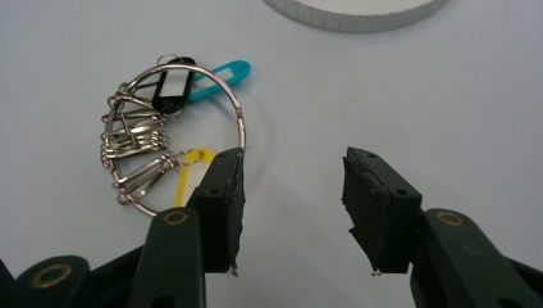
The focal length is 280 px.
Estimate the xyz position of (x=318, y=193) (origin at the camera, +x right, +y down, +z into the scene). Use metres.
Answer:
(0.027, 0.022, 0.158)

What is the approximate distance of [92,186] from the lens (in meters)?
0.165

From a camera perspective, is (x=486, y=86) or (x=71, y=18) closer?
(x=486, y=86)

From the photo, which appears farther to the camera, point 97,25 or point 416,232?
point 97,25

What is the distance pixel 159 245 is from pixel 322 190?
112mm

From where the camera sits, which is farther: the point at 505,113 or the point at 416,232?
the point at 505,113

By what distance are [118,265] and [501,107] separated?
0.210m

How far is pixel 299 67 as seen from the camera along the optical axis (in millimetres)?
183

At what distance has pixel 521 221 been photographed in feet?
0.487

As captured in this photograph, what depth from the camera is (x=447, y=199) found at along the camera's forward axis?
153 millimetres

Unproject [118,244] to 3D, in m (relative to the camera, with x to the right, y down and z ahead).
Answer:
(-0.085, 0.051, 0.155)

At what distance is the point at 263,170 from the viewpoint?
0.164 m

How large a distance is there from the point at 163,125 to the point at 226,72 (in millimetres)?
52

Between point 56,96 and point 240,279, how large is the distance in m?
0.169

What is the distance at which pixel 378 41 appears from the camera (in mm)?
185

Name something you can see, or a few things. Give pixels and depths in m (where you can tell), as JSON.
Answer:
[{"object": "key ring", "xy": [173, 137]}, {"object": "stand", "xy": [355, 13], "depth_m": 0.177}]

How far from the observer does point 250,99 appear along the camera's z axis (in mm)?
177

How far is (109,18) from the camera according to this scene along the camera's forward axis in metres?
0.203
